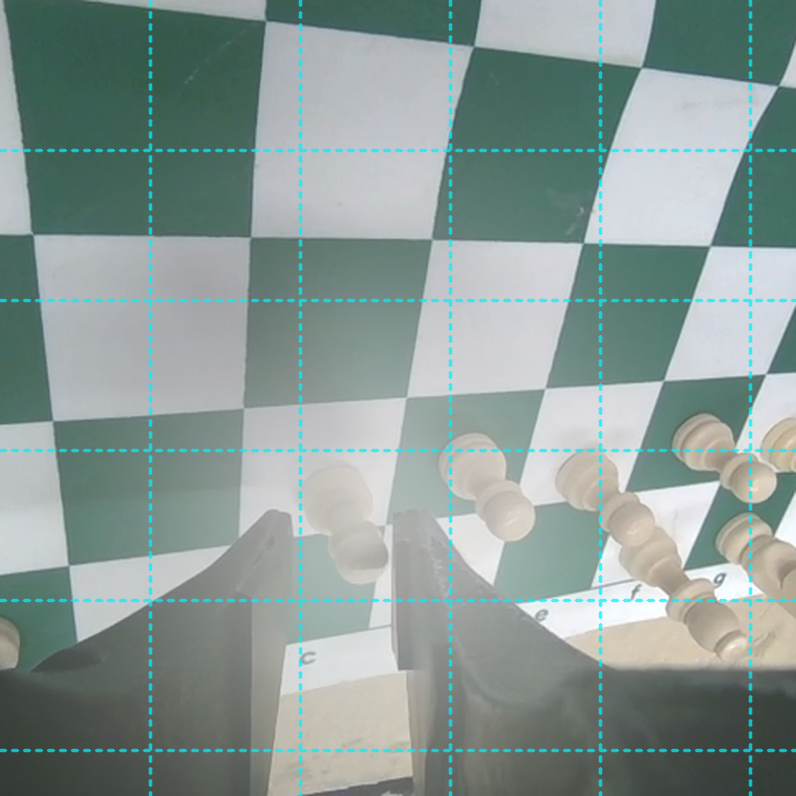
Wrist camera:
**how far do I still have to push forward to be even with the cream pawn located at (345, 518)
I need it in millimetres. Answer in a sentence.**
The cream pawn located at (345, 518) lies ahead of the gripper tips, along the gripper axis, by 7 mm.

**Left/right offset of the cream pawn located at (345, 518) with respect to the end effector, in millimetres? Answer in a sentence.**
The lateral shift required before the jaws line up with the cream pawn located at (345, 518) is 2 mm to the left.

